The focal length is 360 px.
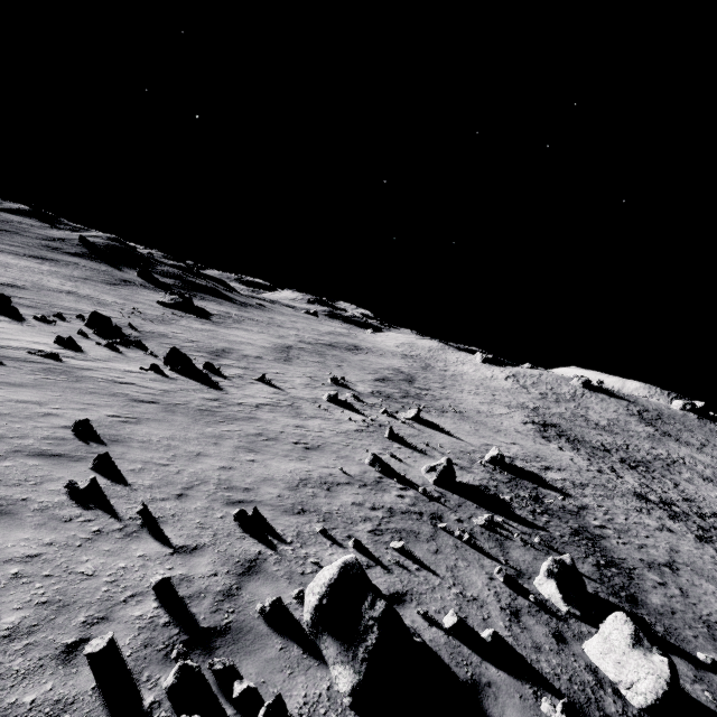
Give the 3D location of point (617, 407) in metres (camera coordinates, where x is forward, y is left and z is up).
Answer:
(66.56, -48.15, -9.05)

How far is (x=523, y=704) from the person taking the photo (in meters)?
5.81

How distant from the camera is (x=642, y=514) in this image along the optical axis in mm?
21750

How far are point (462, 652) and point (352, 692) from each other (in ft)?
9.21

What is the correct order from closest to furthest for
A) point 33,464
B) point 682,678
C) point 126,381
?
point 33,464
point 682,678
point 126,381

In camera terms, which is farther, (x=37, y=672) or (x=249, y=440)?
(x=249, y=440)

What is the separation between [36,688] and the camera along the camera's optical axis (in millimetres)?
3525

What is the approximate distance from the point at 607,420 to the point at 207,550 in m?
66.9

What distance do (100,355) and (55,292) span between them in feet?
84.8

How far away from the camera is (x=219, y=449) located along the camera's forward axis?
1168cm

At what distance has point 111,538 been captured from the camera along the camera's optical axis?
5965 mm

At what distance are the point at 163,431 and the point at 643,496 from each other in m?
32.0

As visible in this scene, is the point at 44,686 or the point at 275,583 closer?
the point at 44,686

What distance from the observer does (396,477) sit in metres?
15.2

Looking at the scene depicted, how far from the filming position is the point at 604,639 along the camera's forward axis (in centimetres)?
776

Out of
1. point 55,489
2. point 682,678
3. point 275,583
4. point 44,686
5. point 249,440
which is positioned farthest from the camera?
point 249,440

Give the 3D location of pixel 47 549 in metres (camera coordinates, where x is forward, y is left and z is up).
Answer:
(5.26, 4.56, -2.80)

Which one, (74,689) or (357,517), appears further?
(357,517)

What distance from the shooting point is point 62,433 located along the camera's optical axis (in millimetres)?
9102

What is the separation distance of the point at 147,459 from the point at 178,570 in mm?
4408

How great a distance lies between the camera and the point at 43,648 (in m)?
3.91

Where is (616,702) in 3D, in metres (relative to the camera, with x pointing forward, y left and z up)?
(6.67, -4.81, -6.41)

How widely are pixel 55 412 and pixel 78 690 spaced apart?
8975mm
